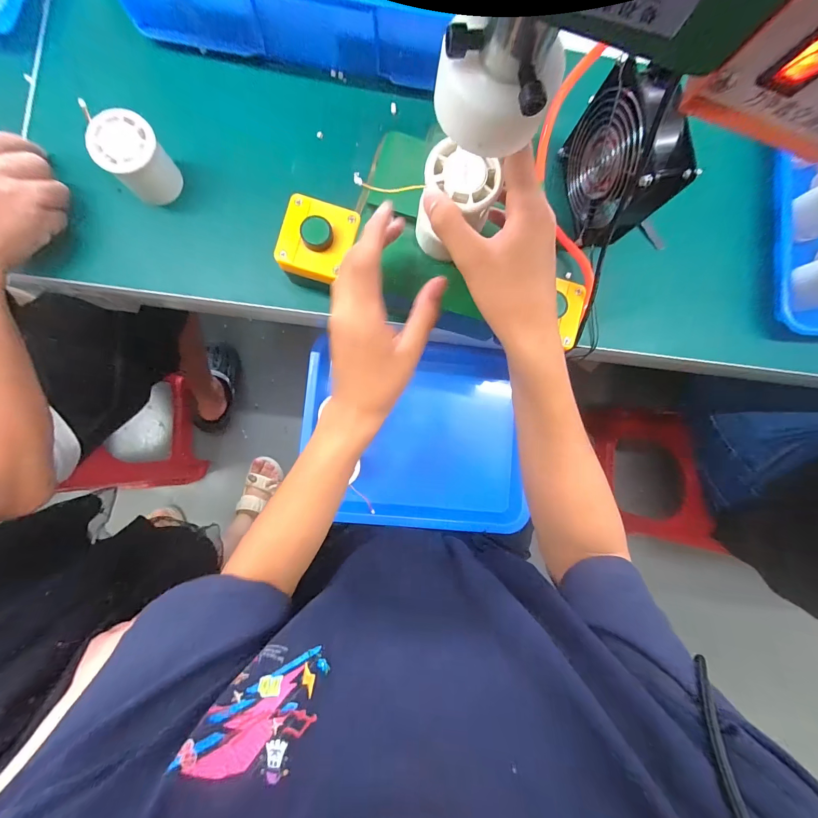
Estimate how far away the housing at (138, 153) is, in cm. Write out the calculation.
Opposite edges: (79, 102), (183, 185)
Physical size ≈ 13.1 cm
Size in the image = √((183 − 79)² + (185 − 102)²) = 133 px
Focal length ≈ 360 px
Distance from the camera = focal length × physical size / size in the image = 360 × 13.1 / 133 = 35.5 cm
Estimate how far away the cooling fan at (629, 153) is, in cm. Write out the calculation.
Opposite edges: (616, 63), (616, 242)
Physical size ≈ 17.5 cm
Size in the image = 242 − 63 = 179 px
Distance from the camera = focal length × physical size / size in the image = 360 × 17.5 / 179 = 35.2 cm
